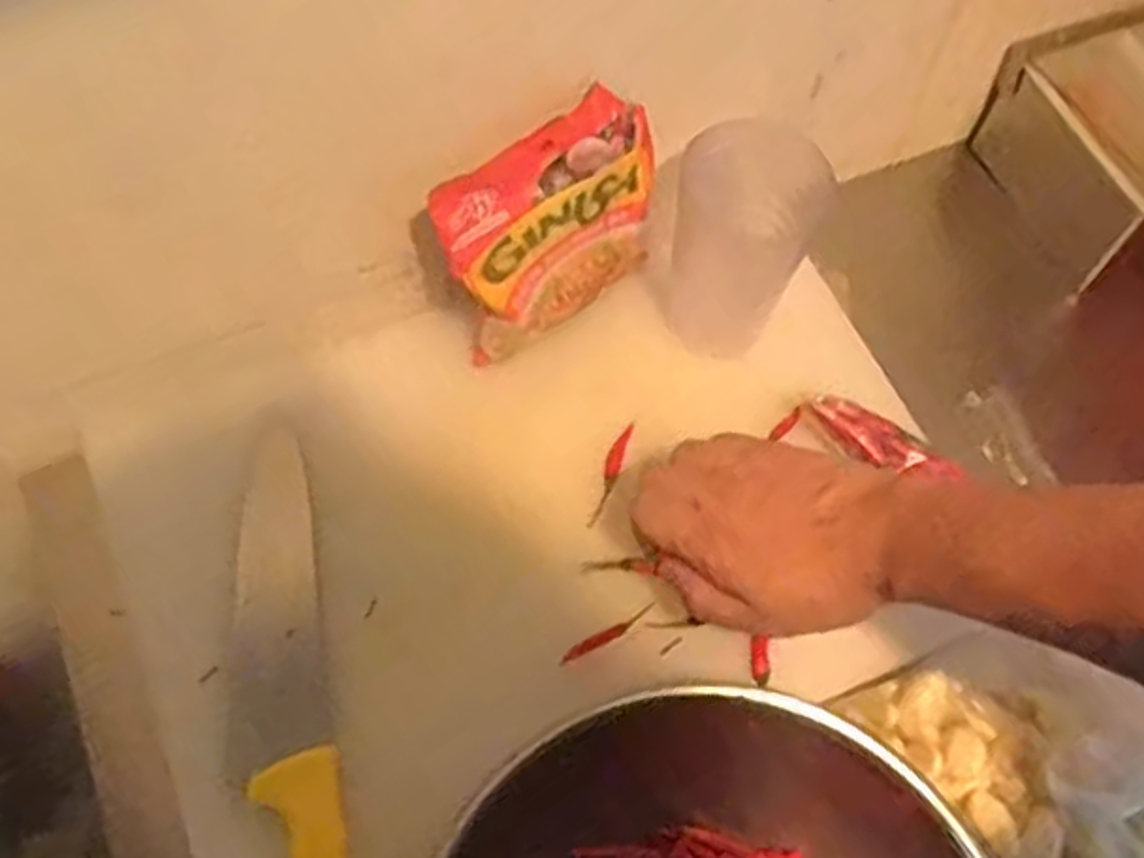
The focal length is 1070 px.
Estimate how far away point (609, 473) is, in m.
0.606
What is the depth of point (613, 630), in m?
0.566
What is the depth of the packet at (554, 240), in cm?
58.9
